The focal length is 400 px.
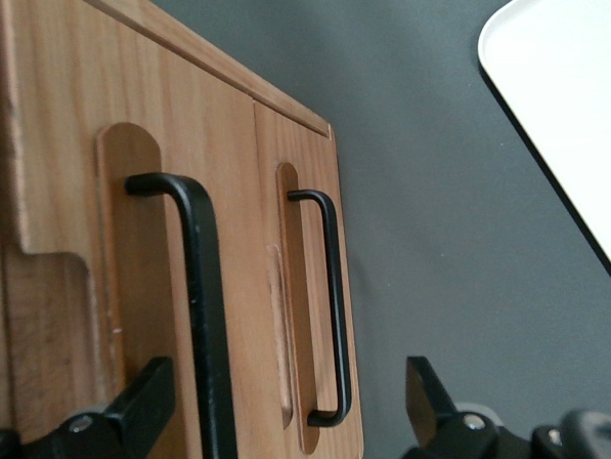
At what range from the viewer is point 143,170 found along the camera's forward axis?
0.16 m

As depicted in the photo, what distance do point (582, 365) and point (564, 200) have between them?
0.14 metres

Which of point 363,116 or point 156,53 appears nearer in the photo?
point 156,53

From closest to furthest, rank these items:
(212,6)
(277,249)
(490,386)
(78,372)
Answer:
(78,372) → (277,249) → (490,386) → (212,6)

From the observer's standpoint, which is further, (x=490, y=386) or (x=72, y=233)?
(x=490, y=386)

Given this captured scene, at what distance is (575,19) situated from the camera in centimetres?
31.9

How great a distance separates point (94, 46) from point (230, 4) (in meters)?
0.36

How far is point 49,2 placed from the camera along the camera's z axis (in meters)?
0.13

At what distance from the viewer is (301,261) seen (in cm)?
29.8

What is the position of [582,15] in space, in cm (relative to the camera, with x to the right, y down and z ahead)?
(22.8, -17.6, 31.7)

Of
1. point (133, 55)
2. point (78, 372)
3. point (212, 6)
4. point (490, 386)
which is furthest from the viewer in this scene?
point (212, 6)

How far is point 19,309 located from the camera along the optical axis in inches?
4.59

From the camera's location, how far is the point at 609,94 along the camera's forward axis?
0.31m

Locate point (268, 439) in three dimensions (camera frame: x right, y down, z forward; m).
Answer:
(-0.022, 0.125, 0.236)

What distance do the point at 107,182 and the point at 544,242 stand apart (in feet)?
1.12

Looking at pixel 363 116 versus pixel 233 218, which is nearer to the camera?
pixel 233 218

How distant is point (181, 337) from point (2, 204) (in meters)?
0.08

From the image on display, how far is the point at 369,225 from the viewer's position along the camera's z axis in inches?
15.68

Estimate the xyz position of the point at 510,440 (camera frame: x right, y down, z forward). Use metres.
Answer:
(0.050, 0.051, 0.095)

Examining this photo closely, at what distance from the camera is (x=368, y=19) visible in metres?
0.39

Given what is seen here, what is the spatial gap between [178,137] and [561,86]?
1.044 ft

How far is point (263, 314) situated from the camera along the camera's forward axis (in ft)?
0.80

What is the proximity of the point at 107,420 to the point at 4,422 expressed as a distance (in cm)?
3.5
